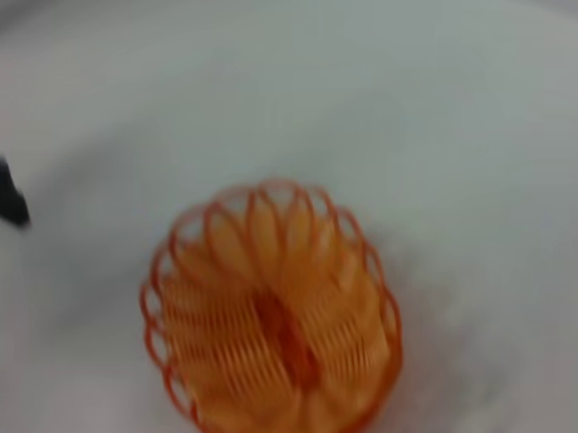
The distance from the camera to the spot at pixel (245, 42) is 64.1 cm.
The photo places the spot at pixel (18, 63) at a depth of 75.0 cm.
Relative to the camera, the spot at pixel (239, 231) is deeper than the spot at pixel (368, 406) by 10.7 cm.
The spot at pixel (162, 342) is at a depth of 44.4 cm.
The spot at pixel (245, 42) and the spot at pixel (162, 342) sit about 29.7 cm from each other.
Depth-wise, of the spot at pixel (258, 349) and the spot at pixel (202, 134), the nearer is the spot at pixel (258, 349).
Measured in 3D, the distance from the spot at pixel (239, 231) to the spot at pixel (202, 134) is 14.0 cm.
Going straight from the spot at pixel (18, 63) to the spot at pixel (368, 406) covers 55.5 cm.
